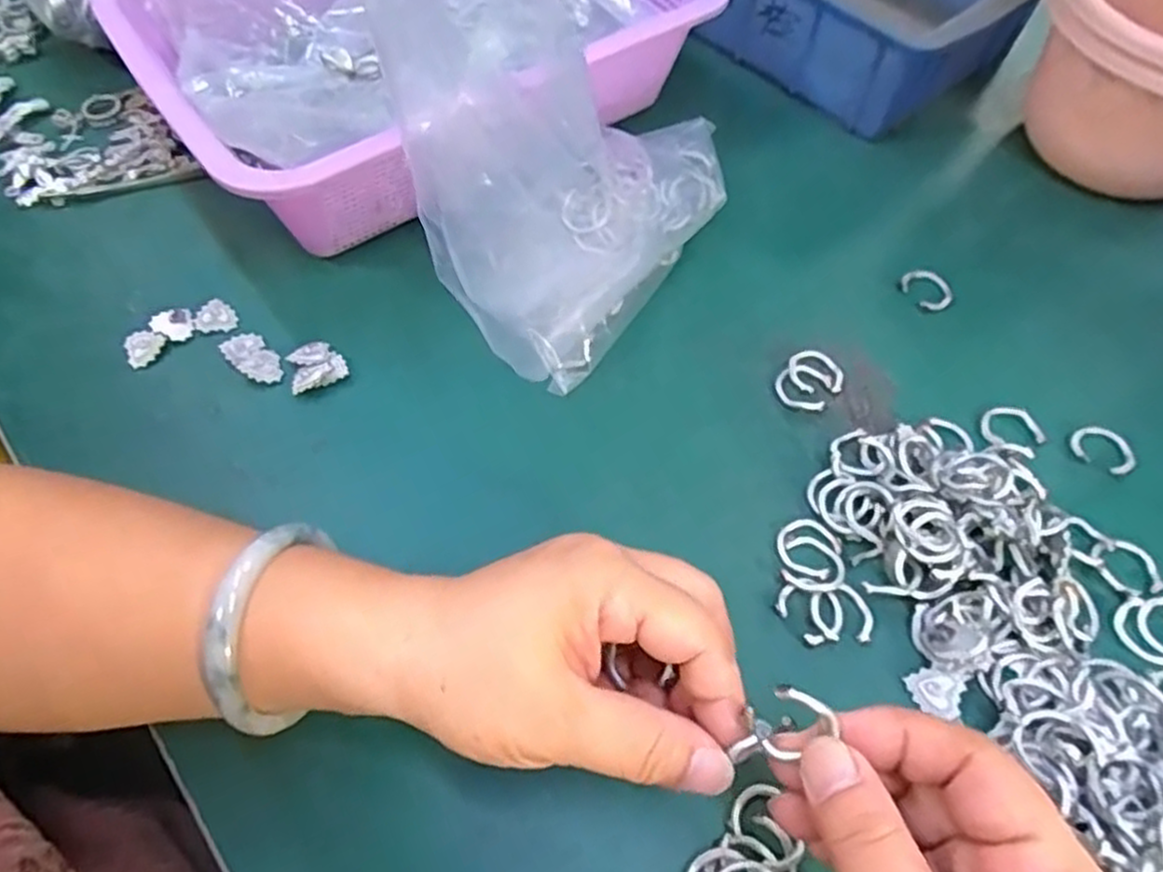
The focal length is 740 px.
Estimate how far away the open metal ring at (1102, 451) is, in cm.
33.6
